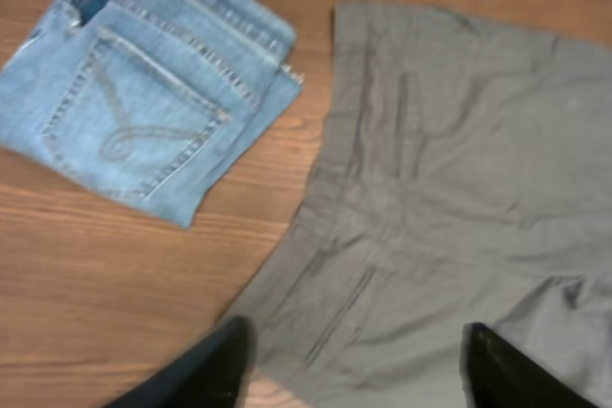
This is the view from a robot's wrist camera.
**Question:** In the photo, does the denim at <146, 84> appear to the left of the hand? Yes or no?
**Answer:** Yes

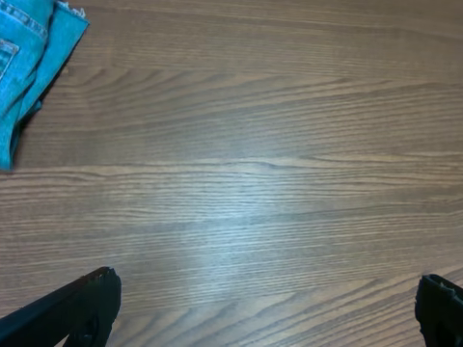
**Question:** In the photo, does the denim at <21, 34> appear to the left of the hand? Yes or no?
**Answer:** Yes

